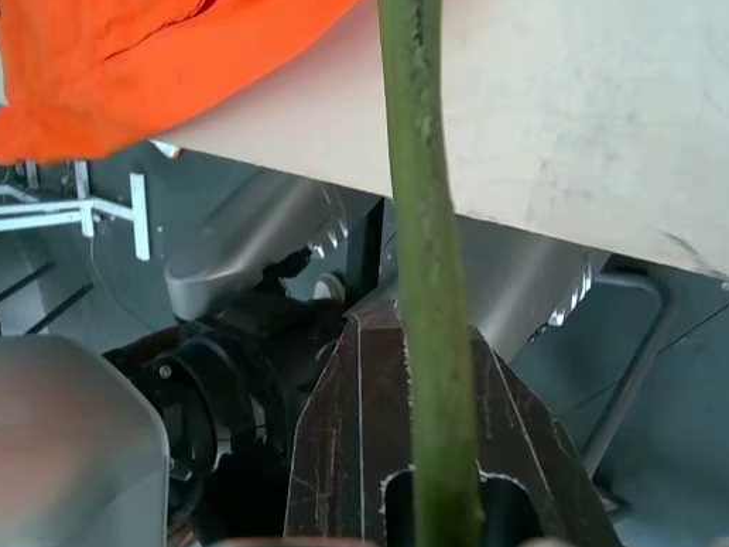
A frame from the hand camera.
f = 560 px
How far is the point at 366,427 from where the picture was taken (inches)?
The camera is 2.5 inches from the point at 366,427.

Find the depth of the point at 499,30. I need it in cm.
I'd say 17.0 centimetres.

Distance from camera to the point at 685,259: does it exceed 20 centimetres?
No.

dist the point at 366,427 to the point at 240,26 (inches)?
~7.2 inches

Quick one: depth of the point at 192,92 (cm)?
Approximately 22.8 centimetres.

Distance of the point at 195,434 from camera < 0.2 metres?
No.

